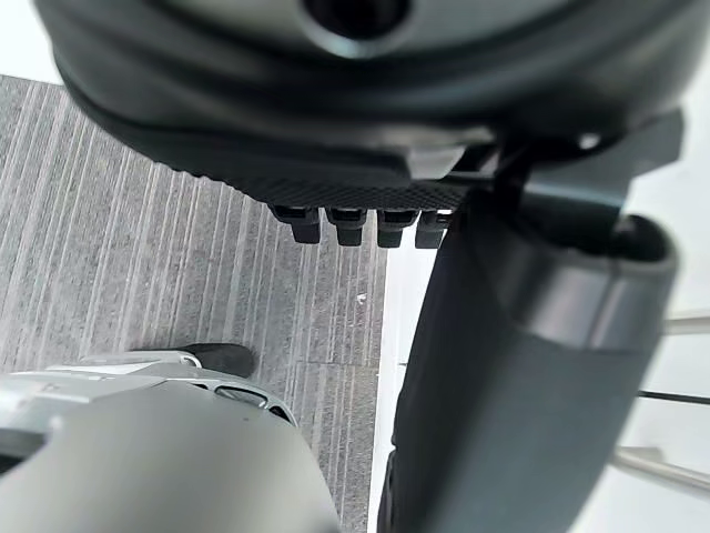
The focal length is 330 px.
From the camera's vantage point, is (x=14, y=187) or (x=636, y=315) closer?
(x=636, y=315)

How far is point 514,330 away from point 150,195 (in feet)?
2.146

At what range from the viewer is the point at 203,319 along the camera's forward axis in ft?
1.788

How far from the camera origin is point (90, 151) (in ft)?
1.760

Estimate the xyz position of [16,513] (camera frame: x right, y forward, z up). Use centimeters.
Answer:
(-7.3, 6.5, -4.7)

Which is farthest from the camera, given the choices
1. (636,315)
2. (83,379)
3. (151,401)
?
(83,379)

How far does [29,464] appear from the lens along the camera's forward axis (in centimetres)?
7.6

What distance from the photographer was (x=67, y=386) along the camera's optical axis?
0.135 meters

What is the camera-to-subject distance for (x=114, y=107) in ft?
0.159

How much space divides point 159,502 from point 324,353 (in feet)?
1.680

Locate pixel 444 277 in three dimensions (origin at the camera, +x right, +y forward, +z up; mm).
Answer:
(14, 60, 1)

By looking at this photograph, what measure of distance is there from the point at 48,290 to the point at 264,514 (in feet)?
2.011

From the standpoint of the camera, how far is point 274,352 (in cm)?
56.5

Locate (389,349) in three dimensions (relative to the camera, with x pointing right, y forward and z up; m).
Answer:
(0.035, 0.562, -0.110)

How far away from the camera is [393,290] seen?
583 millimetres

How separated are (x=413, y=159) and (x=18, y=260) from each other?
0.694 meters

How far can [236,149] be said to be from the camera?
53 mm

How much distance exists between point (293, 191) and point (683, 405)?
7.26 inches

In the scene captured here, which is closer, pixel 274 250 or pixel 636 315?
pixel 636 315

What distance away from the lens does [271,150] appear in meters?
0.052

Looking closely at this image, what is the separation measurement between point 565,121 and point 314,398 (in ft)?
1.914

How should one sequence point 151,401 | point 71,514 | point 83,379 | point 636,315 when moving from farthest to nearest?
point 83,379 > point 151,401 > point 71,514 > point 636,315

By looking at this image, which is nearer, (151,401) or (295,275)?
(151,401)
